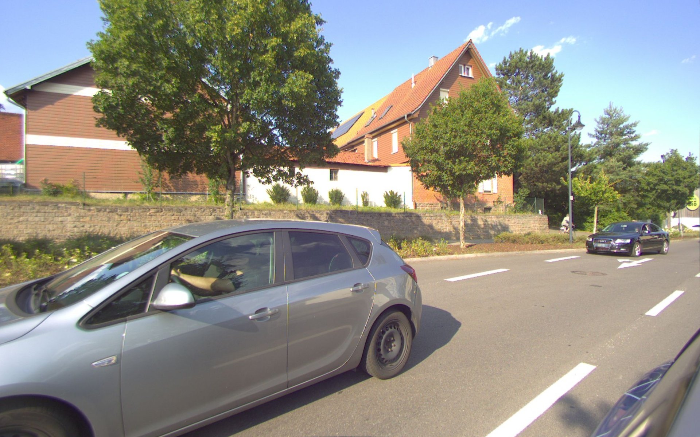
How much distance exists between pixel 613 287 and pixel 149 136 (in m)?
11.5

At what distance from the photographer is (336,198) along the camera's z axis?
2321 cm

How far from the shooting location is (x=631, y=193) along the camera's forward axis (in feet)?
103

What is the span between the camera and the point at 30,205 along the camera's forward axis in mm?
14594

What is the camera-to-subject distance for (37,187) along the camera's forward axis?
17547mm

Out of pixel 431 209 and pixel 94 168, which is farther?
pixel 431 209

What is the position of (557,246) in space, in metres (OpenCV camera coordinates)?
(9.74, 1.44, 16.63)

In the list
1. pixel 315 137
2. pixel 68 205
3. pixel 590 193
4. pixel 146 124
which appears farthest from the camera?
pixel 590 193

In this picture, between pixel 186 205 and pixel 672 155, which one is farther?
pixel 672 155

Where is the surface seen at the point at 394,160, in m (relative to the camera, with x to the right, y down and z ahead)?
(3.79, -4.05, 28.10)

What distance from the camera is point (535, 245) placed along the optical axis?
54.7 ft

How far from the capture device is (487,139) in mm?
14098

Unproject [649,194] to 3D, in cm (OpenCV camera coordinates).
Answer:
(2744, -174, 3269)

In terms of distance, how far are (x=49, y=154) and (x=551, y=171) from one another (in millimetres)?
36688

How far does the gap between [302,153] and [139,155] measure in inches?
183

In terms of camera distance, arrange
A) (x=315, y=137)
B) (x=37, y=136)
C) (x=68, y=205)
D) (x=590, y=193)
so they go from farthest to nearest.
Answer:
(x=590, y=193), (x=37, y=136), (x=68, y=205), (x=315, y=137)

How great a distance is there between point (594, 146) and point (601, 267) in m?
25.6

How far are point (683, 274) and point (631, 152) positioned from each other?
27433 mm

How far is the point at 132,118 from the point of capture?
29.7ft

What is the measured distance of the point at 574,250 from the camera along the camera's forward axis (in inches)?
654

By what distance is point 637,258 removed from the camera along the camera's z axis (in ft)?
44.1

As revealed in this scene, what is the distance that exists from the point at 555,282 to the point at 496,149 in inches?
302

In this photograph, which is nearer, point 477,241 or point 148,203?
point 148,203
